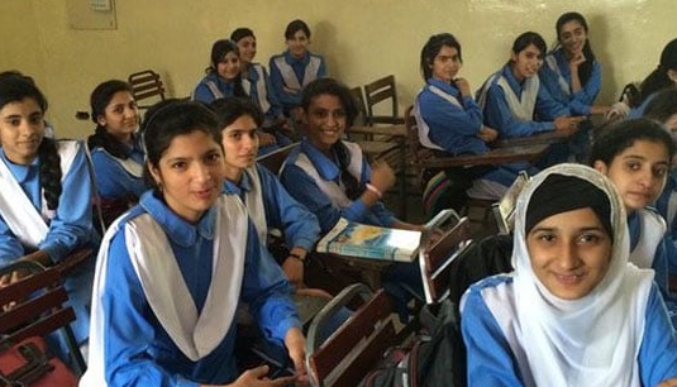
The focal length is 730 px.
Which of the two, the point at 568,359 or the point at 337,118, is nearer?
the point at 568,359

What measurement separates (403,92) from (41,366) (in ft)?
13.7

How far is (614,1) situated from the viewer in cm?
482

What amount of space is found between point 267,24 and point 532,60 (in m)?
2.29

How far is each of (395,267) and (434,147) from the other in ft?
4.90

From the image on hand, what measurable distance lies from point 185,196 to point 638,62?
4059mm

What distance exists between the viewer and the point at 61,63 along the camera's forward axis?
673 centimetres

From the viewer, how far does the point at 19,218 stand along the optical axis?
2.55 m

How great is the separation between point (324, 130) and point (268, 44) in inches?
123

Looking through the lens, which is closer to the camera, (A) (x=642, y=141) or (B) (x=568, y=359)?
(B) (x=568, y=359)

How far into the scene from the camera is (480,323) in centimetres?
144

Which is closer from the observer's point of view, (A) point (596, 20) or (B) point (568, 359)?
(B) point (568, 359)

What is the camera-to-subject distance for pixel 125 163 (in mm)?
3125

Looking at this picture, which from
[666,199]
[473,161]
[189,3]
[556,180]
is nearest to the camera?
[556,180]

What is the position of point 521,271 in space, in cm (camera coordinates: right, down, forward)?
(36, 16, 146)

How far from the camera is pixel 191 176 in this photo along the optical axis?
1663mm

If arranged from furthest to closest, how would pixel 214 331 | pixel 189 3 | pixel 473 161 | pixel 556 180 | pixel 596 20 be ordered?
pixel 189 3
pixel 596 20
pixel 473 161
pixel 214 331
pixel 556 180

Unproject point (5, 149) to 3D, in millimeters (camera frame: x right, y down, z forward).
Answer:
(-1192, -157, 2558)

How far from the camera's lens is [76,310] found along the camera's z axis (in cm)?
243

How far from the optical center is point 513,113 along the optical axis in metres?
4.45

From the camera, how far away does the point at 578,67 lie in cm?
485

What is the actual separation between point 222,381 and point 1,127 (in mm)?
1379

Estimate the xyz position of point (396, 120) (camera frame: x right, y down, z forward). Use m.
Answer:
(0.42, -0.53, 5.32)
